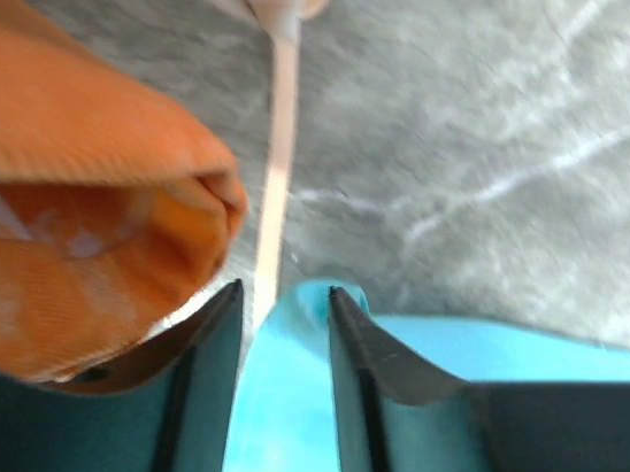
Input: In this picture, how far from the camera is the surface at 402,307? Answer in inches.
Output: 8.5 inches.
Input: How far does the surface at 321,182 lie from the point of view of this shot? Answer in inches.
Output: 8.1 inches.
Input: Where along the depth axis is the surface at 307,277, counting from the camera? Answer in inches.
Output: 8.4 inches.
